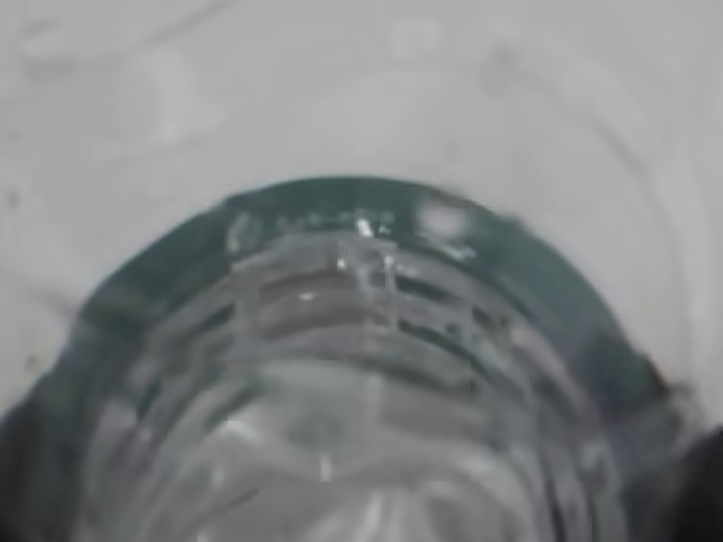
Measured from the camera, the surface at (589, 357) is 10.7 cm away.
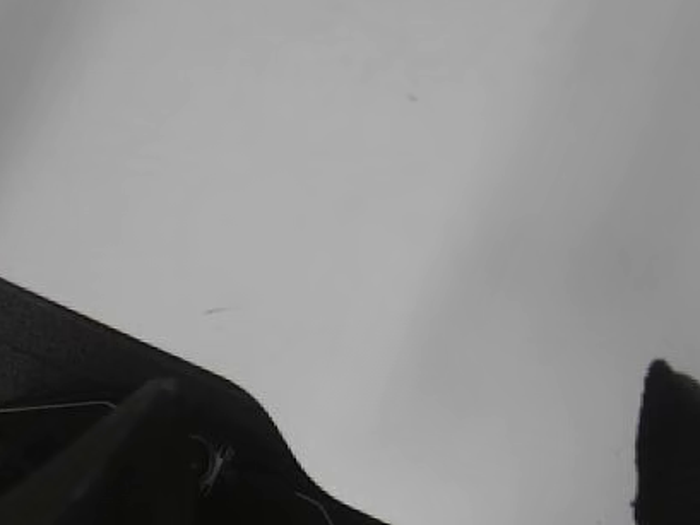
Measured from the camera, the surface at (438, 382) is 33.8 cm away.
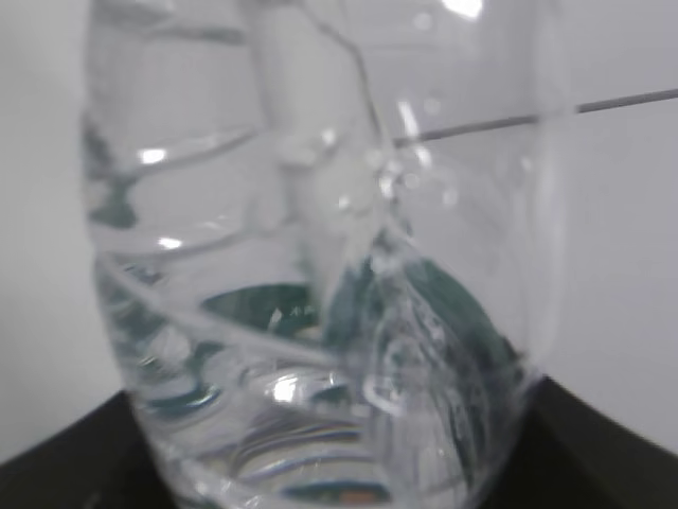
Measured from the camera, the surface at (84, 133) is 30.1 cm away.
